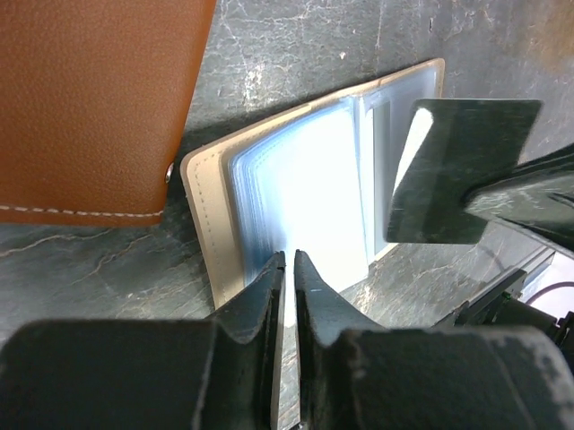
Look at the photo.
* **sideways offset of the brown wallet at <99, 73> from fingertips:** 42 millimetres to the left
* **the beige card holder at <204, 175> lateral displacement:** 27 millimetres to the left
